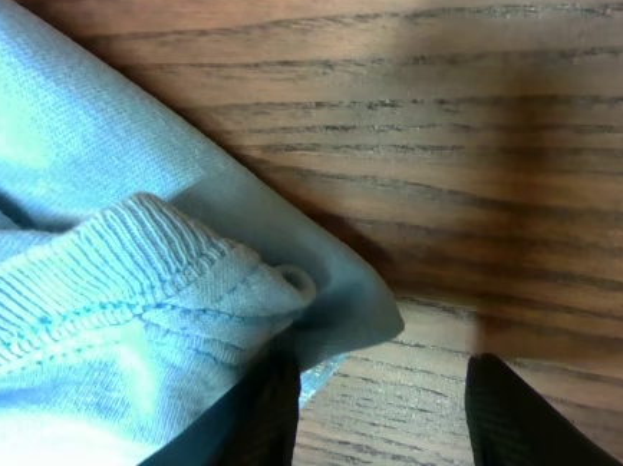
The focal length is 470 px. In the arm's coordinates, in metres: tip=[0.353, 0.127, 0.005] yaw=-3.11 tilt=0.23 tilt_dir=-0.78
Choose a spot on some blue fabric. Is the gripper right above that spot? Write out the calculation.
Blue fabric: at (105, 314)
Going straight down, the gripper lands at: (387, 346)
Offset right in the image ~ -0.052 m
Offset up in the image ~ 0.015 m
Image right, in the arm's axes = (cos(yaw), sin(yaw)) = (cos(-3.11), sin(-3.11)) = (-1.000, -0.032)
Image up, in the arm's axes = (-sin(yaw), cos(yaw)) = (0.032, -1.000)
Move = offset right * image right + offset up * image up = -0.052 * (-1.000, -0.032) + 0.015 * (0.032, -1.000) = (0.052, -0.013) m
Target = tip + move = (0.353, 0.127) + (0.052, -0.013) = (0.405, 0.114) m
Distance to move = sqrt(0.052**2 + (-0.013)**2) = 0.054 m
Lined up (within 0.02 m)? 0.054 >= 0.02, so no
